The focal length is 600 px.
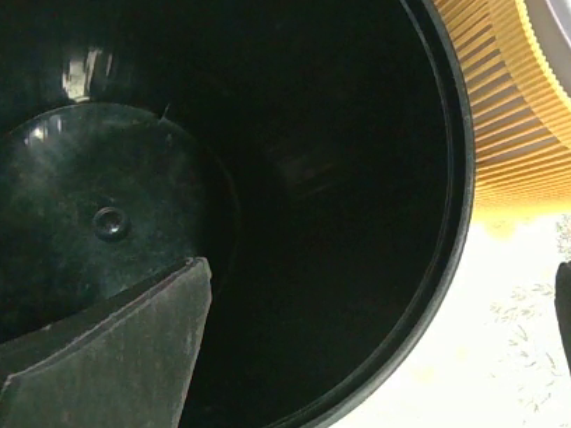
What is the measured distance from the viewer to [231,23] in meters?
0.335

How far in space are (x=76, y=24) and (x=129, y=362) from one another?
0.281 metres

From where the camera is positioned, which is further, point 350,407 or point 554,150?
point 554,150

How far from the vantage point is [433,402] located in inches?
20.63

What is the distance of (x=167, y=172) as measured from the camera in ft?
1.557

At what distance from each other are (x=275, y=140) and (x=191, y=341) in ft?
0.857

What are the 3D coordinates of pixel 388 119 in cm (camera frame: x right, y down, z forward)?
(5.0, -4.5, 28.5)

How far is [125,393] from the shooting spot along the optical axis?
0.361 ft

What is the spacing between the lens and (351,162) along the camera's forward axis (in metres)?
0.317

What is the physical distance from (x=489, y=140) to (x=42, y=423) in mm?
260

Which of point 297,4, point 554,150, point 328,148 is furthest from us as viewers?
point 328,148

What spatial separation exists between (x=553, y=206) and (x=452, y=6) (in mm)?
135

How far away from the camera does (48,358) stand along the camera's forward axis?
0.091m

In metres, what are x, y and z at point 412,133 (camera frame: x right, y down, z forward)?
(0.058, -0.037, 0.270)

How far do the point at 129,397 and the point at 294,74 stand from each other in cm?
25.2

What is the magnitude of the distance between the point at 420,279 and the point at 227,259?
0.850ft

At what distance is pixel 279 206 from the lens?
1.350 ft

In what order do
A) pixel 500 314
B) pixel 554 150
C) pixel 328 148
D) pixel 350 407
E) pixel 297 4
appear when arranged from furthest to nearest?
1. pixel 500 314
2. pixel 328 148
3. pixel 297 4
4. pixel 554 150
5. pixel 350 407

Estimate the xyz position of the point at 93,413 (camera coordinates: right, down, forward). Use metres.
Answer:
(-0.029, 0.030, 0.099)

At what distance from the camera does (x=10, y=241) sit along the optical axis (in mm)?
432

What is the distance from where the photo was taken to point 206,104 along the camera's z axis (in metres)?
0.433

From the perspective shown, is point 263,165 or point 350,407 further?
point 263,165

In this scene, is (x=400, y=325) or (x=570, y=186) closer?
(x=400, y=325)
